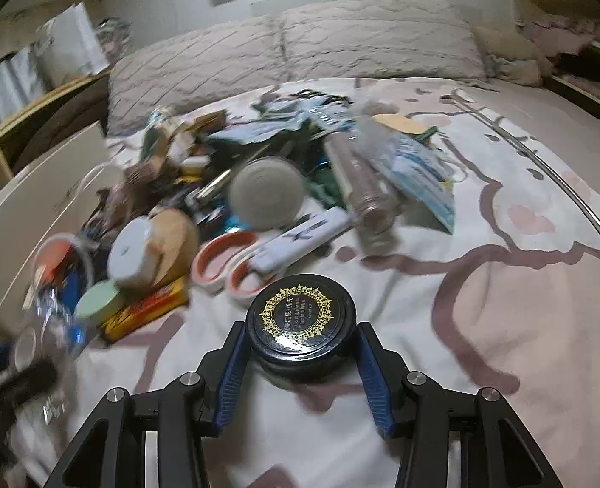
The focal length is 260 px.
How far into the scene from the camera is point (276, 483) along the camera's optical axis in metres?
0.06

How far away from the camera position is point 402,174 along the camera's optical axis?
0.14 metres

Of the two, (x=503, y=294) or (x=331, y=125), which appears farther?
(x=331, y=125)

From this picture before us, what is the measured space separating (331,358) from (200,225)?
12.4 cm

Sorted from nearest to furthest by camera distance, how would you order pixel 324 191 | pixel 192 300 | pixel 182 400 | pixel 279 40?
pixel 182 400
pixel 192 300
pixel 324 191
pixel 279 40

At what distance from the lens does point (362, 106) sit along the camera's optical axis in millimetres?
282

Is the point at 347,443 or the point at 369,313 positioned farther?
the point at 369,313

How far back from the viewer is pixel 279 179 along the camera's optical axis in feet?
0.51

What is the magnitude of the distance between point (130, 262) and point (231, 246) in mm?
66

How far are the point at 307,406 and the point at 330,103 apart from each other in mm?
265

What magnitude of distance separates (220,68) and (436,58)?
62.2 centimetres

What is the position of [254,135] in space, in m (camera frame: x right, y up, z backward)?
(-0.033, 0.079, -0.177)

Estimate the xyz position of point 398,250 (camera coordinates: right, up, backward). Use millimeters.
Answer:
(54, -3, -135)

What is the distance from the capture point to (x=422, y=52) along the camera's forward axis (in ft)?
1.72

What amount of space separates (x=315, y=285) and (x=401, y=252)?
5.5 centimetres

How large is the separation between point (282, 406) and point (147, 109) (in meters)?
0.82

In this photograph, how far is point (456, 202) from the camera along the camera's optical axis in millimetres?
154

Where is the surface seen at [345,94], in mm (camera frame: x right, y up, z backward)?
(70, 237, -360)

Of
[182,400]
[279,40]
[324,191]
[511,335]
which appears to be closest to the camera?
[182,400]

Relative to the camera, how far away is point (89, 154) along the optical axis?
0.24 meters

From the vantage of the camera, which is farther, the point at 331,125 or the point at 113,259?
the point at 331,125

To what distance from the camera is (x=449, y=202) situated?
0.480ft

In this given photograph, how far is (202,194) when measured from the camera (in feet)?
0.56
